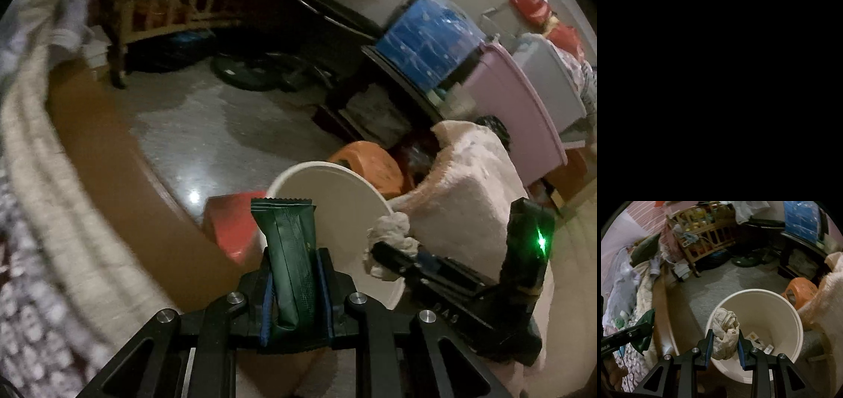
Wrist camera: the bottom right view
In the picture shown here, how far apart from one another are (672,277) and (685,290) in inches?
8.58

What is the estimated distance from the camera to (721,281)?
0.907 metres

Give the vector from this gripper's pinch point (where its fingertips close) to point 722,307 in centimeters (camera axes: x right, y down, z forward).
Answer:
(-0.2, -4.0, 15.4)

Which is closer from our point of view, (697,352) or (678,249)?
(697,352)

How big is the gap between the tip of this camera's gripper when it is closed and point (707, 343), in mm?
45

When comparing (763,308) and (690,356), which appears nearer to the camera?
(690,356)

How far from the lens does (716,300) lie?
2.613 feet

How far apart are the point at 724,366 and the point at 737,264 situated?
3.370 feet

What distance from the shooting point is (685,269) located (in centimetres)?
98.1

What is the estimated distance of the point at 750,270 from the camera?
2.946 feet

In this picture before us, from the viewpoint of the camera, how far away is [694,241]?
2.337 feet

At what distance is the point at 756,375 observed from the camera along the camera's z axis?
48mm

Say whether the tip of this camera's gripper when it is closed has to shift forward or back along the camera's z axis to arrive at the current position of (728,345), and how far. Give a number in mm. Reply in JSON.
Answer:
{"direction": "back", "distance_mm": 37}

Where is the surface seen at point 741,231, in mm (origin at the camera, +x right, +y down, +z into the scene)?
(232, -944, 842)

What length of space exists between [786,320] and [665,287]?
0.459 m

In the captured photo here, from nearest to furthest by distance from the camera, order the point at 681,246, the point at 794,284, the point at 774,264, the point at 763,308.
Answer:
the point at 763,308 < the point at 794,284 < the point at 681,246 < the point at 774,264

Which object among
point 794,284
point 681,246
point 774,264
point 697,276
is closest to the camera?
point 794,284

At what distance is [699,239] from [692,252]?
0.524ft

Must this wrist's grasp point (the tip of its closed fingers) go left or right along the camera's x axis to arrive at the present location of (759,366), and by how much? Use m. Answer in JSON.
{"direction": "right", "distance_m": 0.026}

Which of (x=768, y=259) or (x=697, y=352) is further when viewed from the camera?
(x=768, y=259)

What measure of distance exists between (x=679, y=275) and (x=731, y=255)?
68.8 cm

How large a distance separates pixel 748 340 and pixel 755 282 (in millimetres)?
795

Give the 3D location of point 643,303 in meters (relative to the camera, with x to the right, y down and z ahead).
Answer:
(-0.282, -0.015, 0.241)

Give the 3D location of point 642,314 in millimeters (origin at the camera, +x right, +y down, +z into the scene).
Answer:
(-244, 19, 206)

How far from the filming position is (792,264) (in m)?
0.561

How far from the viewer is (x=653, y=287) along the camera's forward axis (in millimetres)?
342

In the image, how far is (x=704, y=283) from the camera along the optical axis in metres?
0.965
